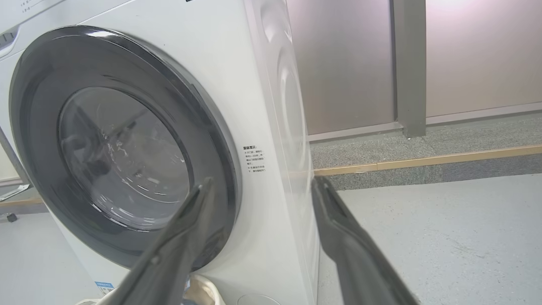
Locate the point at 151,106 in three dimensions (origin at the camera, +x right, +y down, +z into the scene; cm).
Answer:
(-19.1, -7.3, 38.8)

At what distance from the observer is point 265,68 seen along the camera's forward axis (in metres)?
0.372

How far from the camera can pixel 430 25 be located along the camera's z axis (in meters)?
1.015

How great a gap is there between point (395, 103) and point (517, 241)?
69.9 centimetres

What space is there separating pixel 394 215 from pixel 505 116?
2.409ft

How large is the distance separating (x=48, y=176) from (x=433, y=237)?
1021 mm

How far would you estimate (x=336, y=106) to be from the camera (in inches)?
48.09

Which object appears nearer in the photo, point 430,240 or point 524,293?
point 524,293

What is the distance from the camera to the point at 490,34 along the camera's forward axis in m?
0.978

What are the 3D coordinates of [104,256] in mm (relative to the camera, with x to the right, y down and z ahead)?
(-381, 238, 549)

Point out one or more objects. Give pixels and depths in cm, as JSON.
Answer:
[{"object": "pale wall", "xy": [346, 43], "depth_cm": 110.1}, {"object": "raised grey kerb", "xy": [447, 142], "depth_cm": 104.8}]

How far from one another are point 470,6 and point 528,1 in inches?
7.90

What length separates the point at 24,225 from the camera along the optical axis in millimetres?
1481

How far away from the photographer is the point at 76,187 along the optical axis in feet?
1.752

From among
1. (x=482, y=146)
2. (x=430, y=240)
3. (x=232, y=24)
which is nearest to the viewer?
(x=232, y=24)

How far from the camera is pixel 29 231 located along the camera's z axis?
55.15 inches

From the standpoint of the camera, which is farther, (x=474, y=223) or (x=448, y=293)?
(x=474, y=223)

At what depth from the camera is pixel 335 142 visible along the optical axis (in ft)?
4.187
